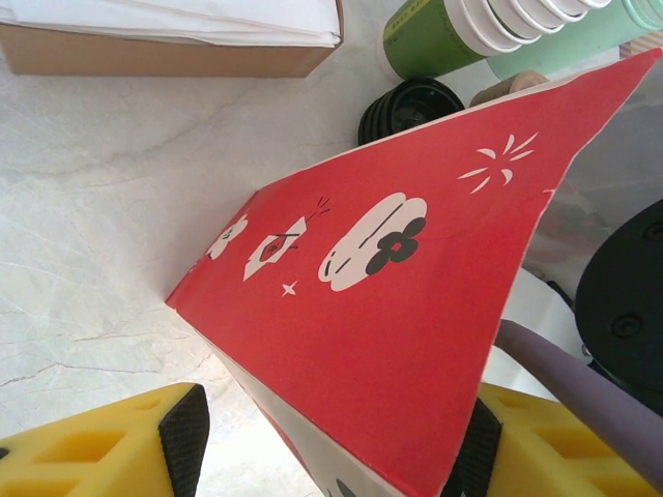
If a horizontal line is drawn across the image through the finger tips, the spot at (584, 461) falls below it.
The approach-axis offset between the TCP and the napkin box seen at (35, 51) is 18.0 centimeters.
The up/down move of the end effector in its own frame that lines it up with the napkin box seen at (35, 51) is 7.3 centimeters up.
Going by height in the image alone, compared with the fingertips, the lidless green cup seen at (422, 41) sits higher.
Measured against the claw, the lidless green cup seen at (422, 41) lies right.
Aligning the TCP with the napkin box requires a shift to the left.
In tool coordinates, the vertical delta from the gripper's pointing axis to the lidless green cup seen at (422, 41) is 8.0 centimeters up.
